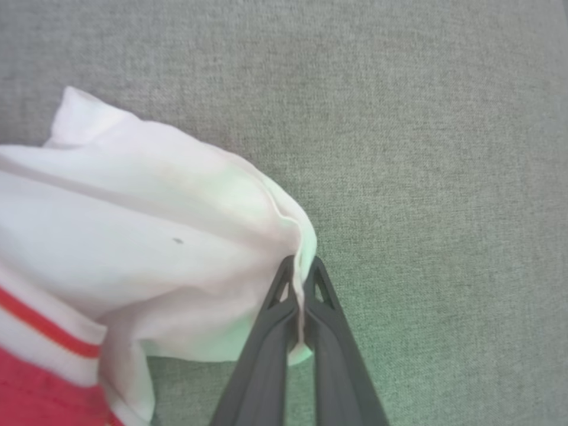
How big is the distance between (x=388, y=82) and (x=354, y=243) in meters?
0.08

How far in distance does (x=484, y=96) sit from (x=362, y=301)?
133 mm

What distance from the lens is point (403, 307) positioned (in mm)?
134

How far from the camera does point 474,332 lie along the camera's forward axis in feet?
0.46

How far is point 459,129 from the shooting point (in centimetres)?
15.1

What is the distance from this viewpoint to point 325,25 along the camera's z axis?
0.466 feet

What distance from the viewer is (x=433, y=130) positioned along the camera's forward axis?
147 mm

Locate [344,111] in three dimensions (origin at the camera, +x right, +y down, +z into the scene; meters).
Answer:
(0.029, -0.048, 0.137)

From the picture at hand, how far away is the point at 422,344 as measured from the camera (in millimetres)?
136

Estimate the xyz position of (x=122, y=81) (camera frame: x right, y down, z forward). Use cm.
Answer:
(-6.6, -5.4, 12.1)

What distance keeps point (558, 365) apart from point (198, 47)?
24.4cm

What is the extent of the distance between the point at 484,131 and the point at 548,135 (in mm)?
47

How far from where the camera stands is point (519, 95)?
0.16 m

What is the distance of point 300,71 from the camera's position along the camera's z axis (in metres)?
0.14

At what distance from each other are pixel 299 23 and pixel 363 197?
0.293 feet

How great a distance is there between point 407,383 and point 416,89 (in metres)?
0.14

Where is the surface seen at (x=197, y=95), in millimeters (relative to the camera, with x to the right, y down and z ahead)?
(-37, -50, 125)

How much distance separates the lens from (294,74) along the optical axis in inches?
5.30
